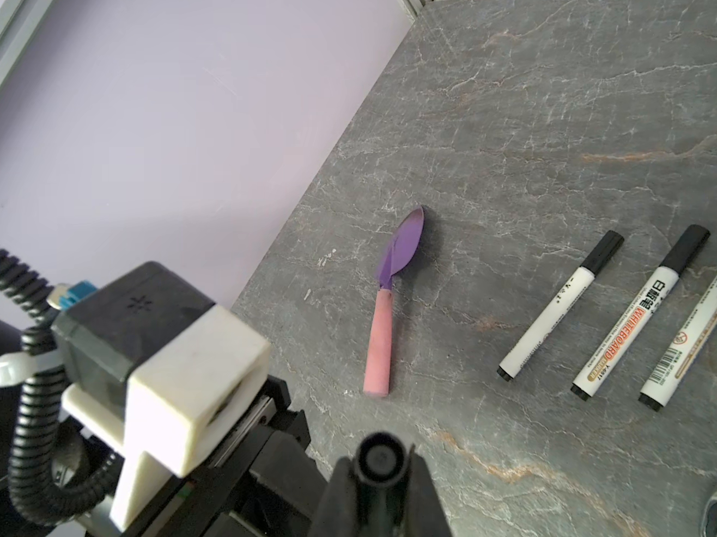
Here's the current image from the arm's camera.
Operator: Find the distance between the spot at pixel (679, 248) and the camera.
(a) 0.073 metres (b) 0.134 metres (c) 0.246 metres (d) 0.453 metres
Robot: (c)
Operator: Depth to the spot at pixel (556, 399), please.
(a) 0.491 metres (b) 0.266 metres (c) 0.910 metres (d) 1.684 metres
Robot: (b)
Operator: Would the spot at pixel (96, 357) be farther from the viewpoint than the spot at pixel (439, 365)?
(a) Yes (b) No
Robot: (b)
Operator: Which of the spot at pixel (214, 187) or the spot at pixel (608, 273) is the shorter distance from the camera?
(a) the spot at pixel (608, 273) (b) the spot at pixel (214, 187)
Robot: (a)
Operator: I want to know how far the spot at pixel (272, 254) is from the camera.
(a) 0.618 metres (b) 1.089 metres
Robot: (a)
